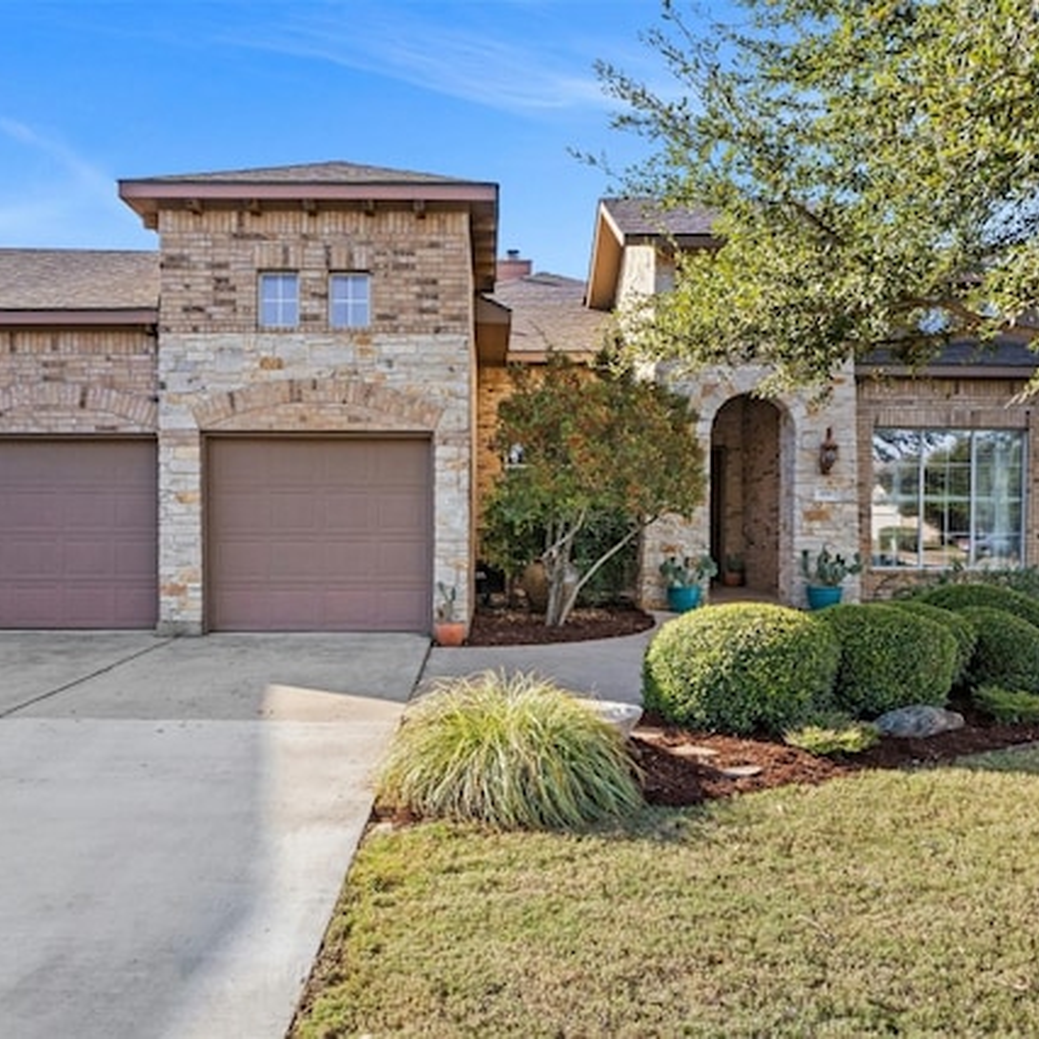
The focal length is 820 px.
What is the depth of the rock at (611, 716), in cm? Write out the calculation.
Edge pixels: (582, 700), (630, 737)
Actual size ≈ 37.1 cm
Size in pixels = √((630 − 582)² + (737 − 700)²) = 61 px
Distance from the camera = focal length × actual size / size in pixels = 820 × 37.1 / 61 = 498.7 cm
